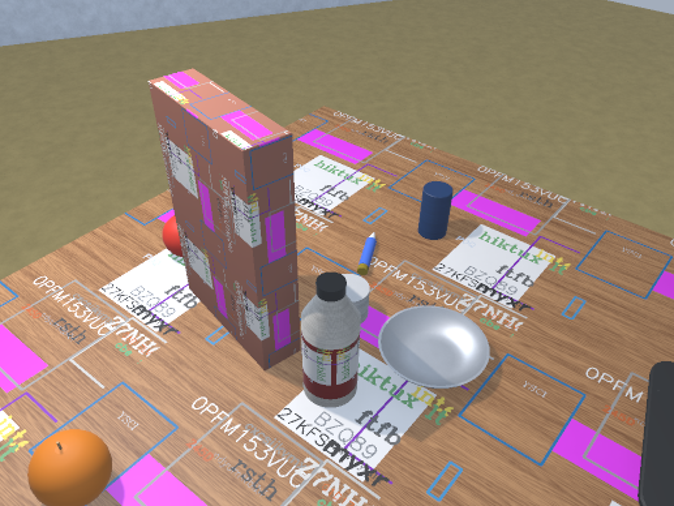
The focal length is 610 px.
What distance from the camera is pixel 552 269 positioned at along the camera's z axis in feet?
2.825

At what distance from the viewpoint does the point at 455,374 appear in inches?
27.73

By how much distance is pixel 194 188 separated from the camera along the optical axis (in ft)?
2.142

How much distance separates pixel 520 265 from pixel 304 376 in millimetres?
376

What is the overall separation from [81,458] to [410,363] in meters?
0.365

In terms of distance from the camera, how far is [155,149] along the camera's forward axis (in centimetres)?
281.0

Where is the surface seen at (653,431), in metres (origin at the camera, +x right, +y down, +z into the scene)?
(0.335, 0.188, 0.643)

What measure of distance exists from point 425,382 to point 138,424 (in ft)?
1.045

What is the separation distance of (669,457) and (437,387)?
0.241 meters

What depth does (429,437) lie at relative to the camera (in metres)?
0.644

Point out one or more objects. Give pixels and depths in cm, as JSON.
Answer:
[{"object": "bowl", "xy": [433, 347], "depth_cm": 73.8}, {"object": "cylinder", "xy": [434, 210], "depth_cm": 87.5}, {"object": "marker", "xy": [366, 254], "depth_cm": 85.6}, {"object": "bottle", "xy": [330, 343], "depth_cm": 60.6}]

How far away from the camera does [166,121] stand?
64.2 centimetres

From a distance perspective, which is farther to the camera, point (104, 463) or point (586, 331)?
point (586, 331)

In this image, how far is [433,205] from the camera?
2.856ft

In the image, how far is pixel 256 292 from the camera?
0.633 metres

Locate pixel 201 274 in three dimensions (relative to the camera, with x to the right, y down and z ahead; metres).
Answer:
(-0.167, 0.027, 0.753)

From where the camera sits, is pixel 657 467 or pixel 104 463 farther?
pixel 657 467

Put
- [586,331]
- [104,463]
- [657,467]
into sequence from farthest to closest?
[586,331]
[657,467]
[104,463]
